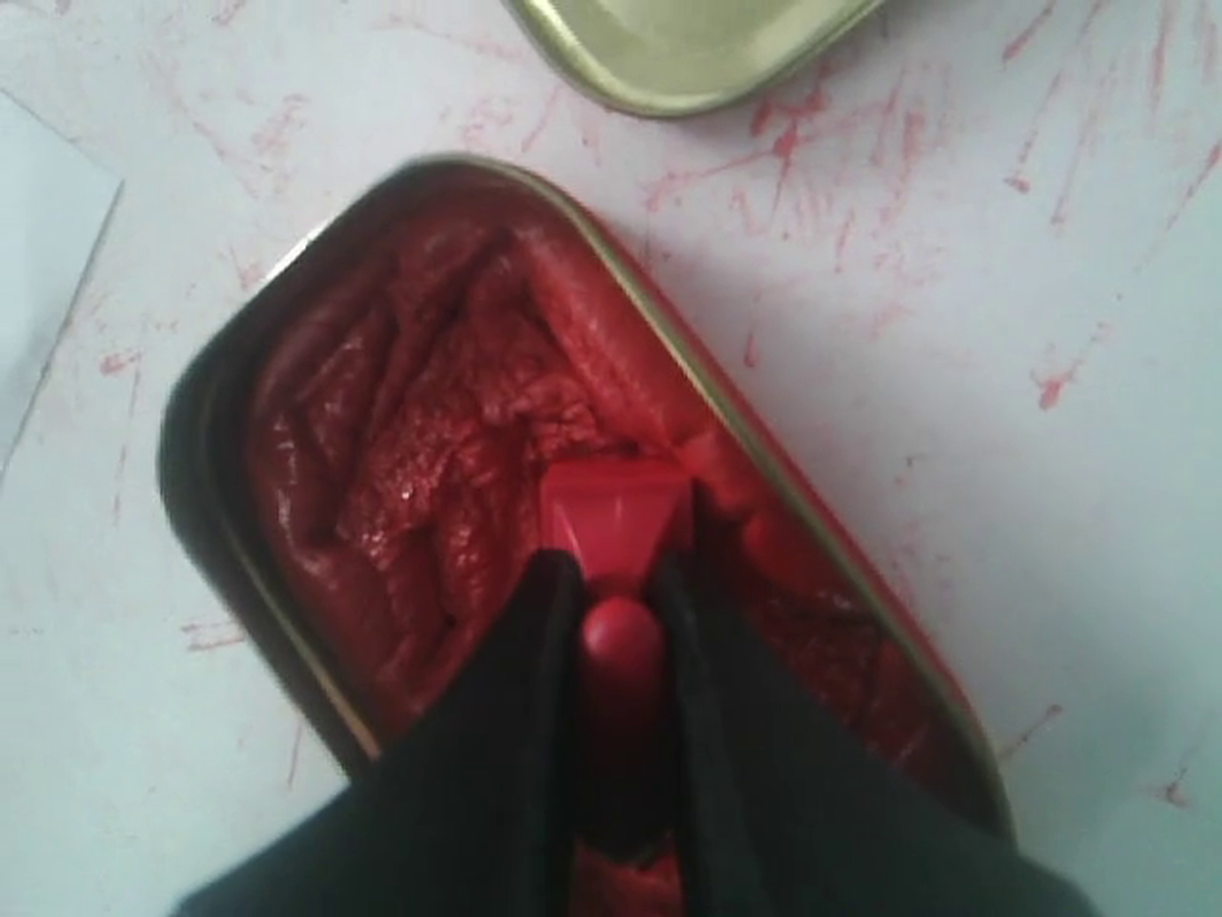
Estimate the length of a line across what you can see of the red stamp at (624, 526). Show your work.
True size ≈ 1.8 cm
Opposite edges: (541, 526), (692, 526)
Size in pixels = 692 − 541 = 151 px
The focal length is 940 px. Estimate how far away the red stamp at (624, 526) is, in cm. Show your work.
Depth = focal length × true size ÷ size in pixels = 940 × 1.8 ÷ 151 = 11.2 cm
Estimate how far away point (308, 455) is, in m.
0.141
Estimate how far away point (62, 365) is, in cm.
18.2
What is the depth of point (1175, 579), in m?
0.134
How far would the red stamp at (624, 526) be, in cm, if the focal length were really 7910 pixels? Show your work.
Depth = focal length × true size ÷ size in pixels = 7910 × 1.8 ÷ 151 = 94.3 cm
